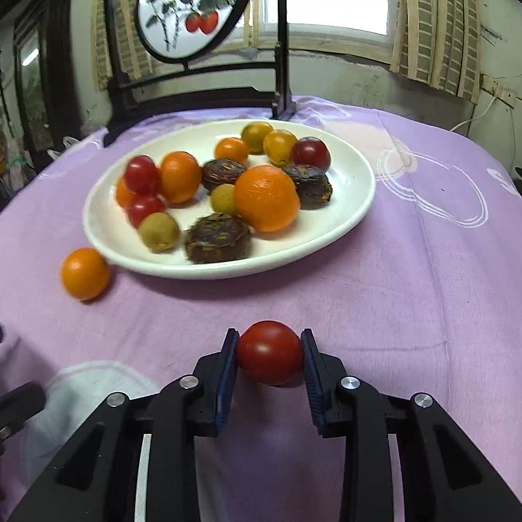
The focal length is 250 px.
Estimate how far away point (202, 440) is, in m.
0.097
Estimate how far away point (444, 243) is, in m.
0.170
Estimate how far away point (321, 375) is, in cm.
8.4
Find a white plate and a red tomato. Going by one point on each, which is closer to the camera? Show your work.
White plate: pixel (319, 227), depth ≈ 17.6 cm
Red tomato: pixel (268, 350), depth ≈ 10.1 cm
Depths: 10.1 < 17.6
Answer: red tomato
